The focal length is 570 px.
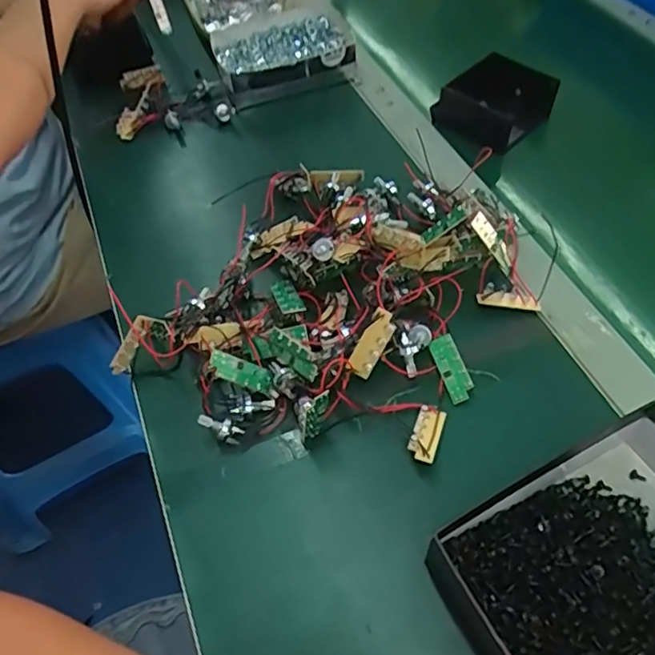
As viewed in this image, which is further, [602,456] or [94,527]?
[94,527]

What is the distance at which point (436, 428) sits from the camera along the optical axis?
37.6 centimetres

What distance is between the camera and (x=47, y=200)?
682 millimetres

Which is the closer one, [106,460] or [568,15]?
[568,15]

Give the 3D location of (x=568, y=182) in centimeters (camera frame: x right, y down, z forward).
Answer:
(37.0, -22.4, 88.1)

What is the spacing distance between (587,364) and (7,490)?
0.956 m

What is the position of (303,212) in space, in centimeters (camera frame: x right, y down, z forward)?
(-2.1, -10.1, 50.3)

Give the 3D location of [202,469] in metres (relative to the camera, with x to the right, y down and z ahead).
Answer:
(-0.082, 0.094, 0.377)

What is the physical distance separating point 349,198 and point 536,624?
1.115 feet

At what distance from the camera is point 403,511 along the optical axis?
13.74 inches

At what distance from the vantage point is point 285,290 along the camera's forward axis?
0.422m

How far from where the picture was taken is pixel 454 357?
40.2 centimetres

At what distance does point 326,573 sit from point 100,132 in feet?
1.534

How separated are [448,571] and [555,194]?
741mm

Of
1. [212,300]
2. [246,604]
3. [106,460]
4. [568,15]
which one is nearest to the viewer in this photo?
[246,604]

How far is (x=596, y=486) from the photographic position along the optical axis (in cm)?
35.1

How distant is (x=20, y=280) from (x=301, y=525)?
50.2 centimetres

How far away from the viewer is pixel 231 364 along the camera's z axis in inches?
14.83

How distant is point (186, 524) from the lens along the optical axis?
0.358 meters

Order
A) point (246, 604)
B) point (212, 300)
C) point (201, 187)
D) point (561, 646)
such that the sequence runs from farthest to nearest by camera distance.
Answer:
1. point (201, 187)
2. point (212, 300)
3. point (246, 604)
4. point (561, 646)

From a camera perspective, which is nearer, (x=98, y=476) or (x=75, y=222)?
(x=75, y=222)

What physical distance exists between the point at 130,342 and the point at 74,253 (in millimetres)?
367

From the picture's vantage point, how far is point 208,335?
0.405m
